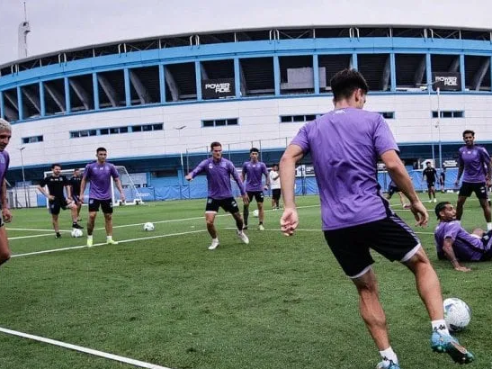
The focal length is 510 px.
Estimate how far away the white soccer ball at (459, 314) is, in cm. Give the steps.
Opposite edges: (457, 297), (457, 332)
True span ~ 29.9 cm
Span in pixels = 332 - 297 = 35 px
Depth = focal length * true span / span in pixels = 510 * 29.9 / 35 = 435.7 cm
